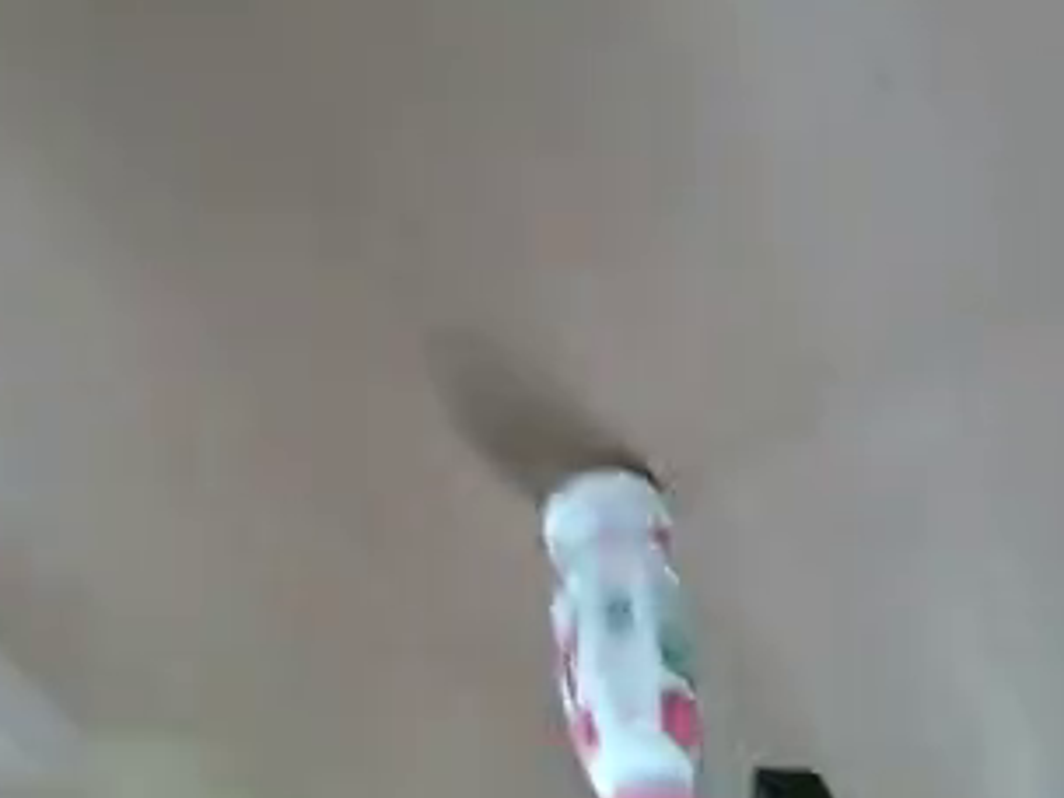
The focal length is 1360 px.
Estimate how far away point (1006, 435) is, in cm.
71.1
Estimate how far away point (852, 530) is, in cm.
76.1
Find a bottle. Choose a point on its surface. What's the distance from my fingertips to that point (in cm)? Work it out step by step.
Where the fingertips would meet: at (358, 785), depth ≈ 15.6 cm
Bottle: at (607, 526), depth ≈ 69.3 cm
Forward = object depth - fingertip depth = 69.3 - 15.6 = 53.7 cm
Right of the fingertips ≈ 9.9 cm
Down from the fingertips ≈ 4.2 cm
Total distance = √(forward² + right² + down²) = √(53.7² + 9.9² + 4.2²) = 54.8 cm
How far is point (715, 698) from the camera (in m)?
0.876
